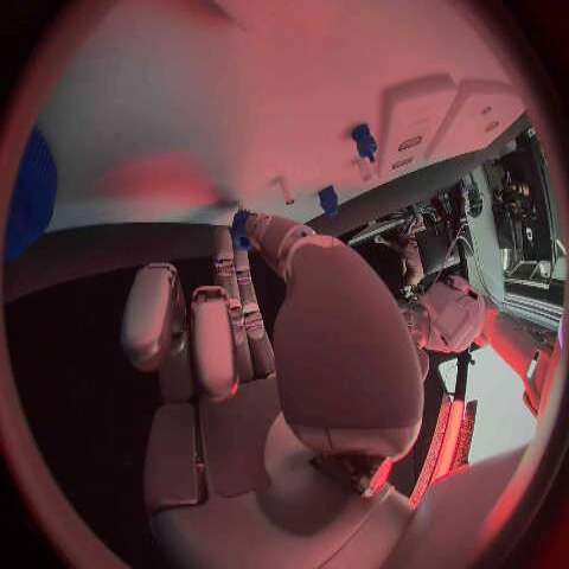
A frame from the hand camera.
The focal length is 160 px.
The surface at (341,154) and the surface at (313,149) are 3.1 cm apart.
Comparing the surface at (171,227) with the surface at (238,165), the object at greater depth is the surface at (171,227).
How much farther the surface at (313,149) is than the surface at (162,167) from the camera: 3.5 cm.
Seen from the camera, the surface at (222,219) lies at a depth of 14.9 cm.
